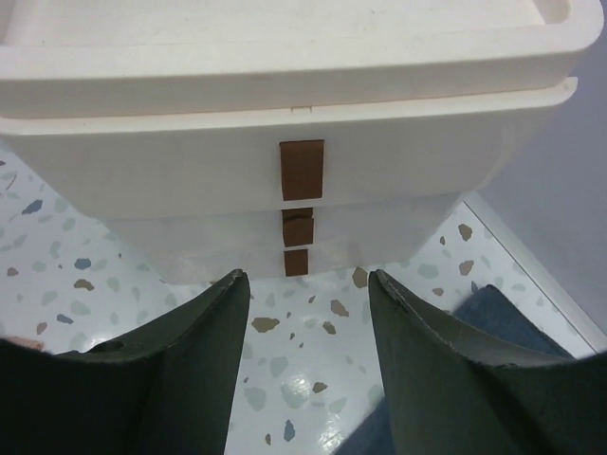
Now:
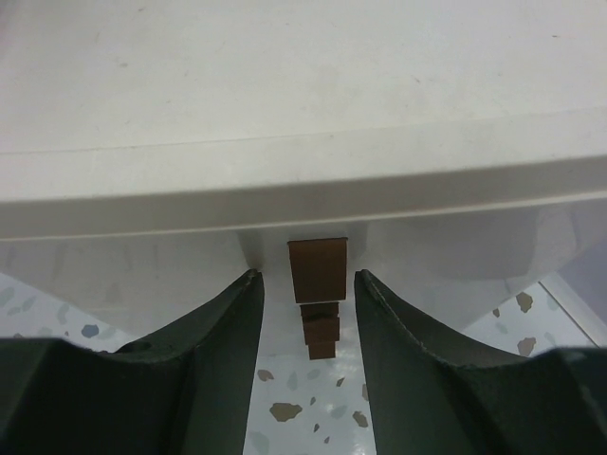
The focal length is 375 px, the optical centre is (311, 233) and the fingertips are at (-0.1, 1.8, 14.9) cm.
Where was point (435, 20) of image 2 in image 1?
out of view
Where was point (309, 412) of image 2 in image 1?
[286, 324]
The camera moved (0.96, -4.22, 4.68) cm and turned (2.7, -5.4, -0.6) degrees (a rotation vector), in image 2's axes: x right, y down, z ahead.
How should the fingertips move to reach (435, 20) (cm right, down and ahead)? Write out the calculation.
Match in image 1: out of view, so can't triangulate
Estimated depth ≈ 14.0 cm
Right of the camera ≈ 4.7 cm
Down from the camera ≈ -8.1 cm
From the fingertips = (right, down, depth) - fingertips = (4.7, -8.1, 14.0) - (-0.1, 1.8, 14.9) = (4.8, -9.9, -0.9) cm
Is that point where the fingertips would close? no
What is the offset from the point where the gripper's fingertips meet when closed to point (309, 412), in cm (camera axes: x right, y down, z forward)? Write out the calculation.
Match in image 1: (286, 324)
Lens distortion: small
With the camera's turn undone = (286, 324) rotated by (-2.7, 5.4, 0.6) degrees = (320, 343)
Parallax in y = 343 - 412 = -69 px
Pixels from centre = 343 - 233 = 110 px
Depth = (focal length * move down - pixels from centre * move ahead) / parallax = (375 * (-4.22) - 110 * 4.68) / (-69) = (-1582.5 - 514.8) / (-69) = -2097.3 / (-69) = 30.4 cm
Right of the camera ≈ -0.1 cm
Down from the camera ≈ 14.7 cm
From the fingertips = (right, down, depth) - fingertips = (-0.1, 14.7, 30.4) - (-0.1, 1.8, 14.9) = (0.0, 12.9, 15.5) cm
Is that point where the fingertips would close? no
